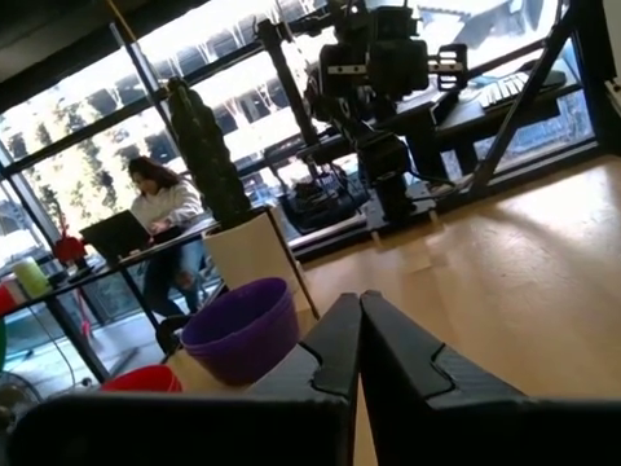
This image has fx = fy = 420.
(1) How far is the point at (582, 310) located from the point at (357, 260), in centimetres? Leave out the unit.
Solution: 38.9
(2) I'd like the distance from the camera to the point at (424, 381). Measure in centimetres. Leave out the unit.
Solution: 6.0
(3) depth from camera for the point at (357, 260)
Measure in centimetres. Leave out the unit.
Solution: 72.6
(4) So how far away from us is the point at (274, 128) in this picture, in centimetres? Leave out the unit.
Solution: 328.3
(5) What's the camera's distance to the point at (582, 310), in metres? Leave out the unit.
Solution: 0.376
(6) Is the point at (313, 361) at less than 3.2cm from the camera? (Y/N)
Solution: N
